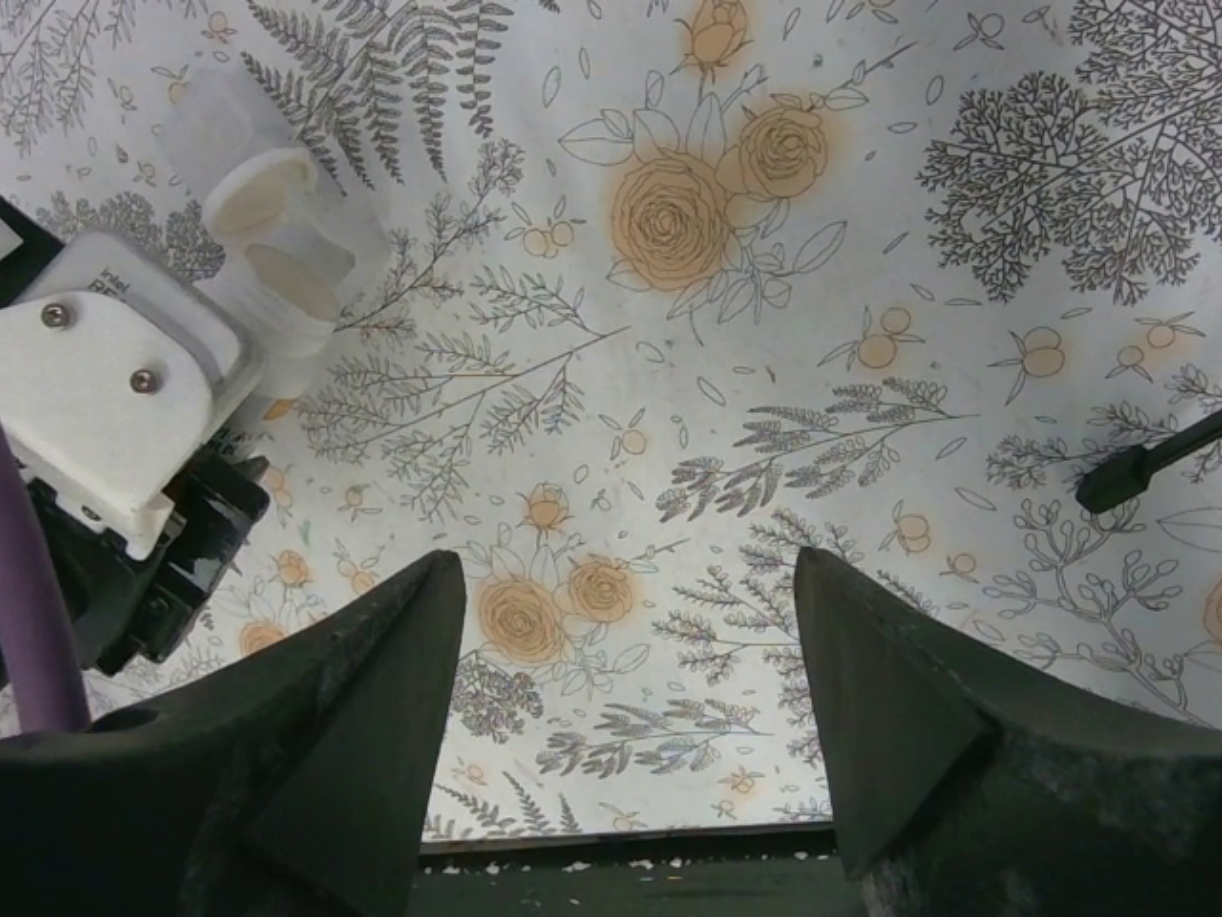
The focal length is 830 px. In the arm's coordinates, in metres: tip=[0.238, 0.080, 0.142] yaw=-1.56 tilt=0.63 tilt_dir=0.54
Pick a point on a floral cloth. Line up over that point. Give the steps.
Floral cloth: at (846, 256)
Where the gripper would land: (779, 388)
Error right in the picture ≈ 0.018 m
Error up in the picture ≈ 0.043 m
Picture right, in the arm's axes = (cos(yaw), sin(yaw)) = (cos(-1.56), sin(-1.56)) = (0.011, -1.000)
Picture up, in the arm's axes = (-sin(yaw), cos(yaw)) = (1.000, 0.011)
Move = error right × picture right + error up × picture up = 0.018 × (0.011, -1.000) + 0.043 × (1.000, 0.011) = (0.043, -0.018) m
Goal = tip + move = (0.238, 0.080) + (0.043, -0.018) = (0.281, 0.062) m
Distance to move = √(0.043² + (-0.018)²) = 0.047 m
Already lined up (within 0.02 m)? 0.047 ≥ 0.02, so no
